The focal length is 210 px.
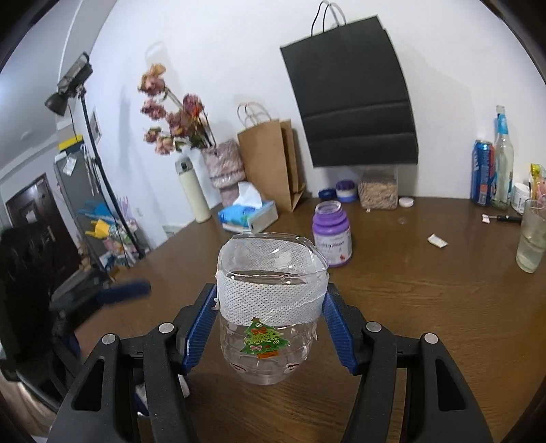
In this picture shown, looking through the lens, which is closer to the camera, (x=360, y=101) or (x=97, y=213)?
(x=360, y=101)

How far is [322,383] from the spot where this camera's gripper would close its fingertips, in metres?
0.149

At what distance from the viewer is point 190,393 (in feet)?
0.637

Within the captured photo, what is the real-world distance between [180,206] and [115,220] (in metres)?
1.372

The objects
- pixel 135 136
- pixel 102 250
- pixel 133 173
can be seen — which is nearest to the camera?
pixel 135 136

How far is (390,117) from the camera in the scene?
0.312 meters

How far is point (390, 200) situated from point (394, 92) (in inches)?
9.97

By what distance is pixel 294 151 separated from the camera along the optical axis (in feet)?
1.832

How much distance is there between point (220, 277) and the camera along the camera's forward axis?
10.8 cm

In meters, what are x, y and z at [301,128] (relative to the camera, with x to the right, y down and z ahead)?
(0.091, -0.301, 0.553)

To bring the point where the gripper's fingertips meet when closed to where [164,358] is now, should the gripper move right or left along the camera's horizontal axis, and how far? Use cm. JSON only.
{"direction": "left", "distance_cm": 3.9}

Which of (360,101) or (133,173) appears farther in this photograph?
(133,173)

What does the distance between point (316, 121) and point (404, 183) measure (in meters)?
0.295

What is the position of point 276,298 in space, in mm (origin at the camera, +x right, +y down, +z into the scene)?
(3, 31, 94)

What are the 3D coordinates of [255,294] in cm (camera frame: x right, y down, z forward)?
(-0.7, 2.9, 9.5)

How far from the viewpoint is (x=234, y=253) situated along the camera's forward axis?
0.404ft

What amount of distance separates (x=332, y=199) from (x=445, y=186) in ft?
1.126

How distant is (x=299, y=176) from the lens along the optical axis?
2.116 feet

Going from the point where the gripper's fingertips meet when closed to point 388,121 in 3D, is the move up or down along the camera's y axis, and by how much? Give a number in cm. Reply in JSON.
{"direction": "up", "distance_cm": 25.1}

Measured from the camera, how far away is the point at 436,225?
0.343 metres

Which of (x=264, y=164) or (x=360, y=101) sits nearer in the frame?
(x=360, y=101)

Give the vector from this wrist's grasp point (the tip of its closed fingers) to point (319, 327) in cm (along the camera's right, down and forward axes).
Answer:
(6.4, 8.9, 11.9)

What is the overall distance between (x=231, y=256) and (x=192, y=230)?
62.0 cm

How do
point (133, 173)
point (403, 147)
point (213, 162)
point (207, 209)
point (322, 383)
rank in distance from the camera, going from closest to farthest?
point (322, 383) < point (403, 147) < point (213, 162) < point (207, 209) < point (133, 173)

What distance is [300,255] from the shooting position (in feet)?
0.394

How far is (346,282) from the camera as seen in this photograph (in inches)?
12.07

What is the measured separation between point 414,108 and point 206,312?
579 millimetres
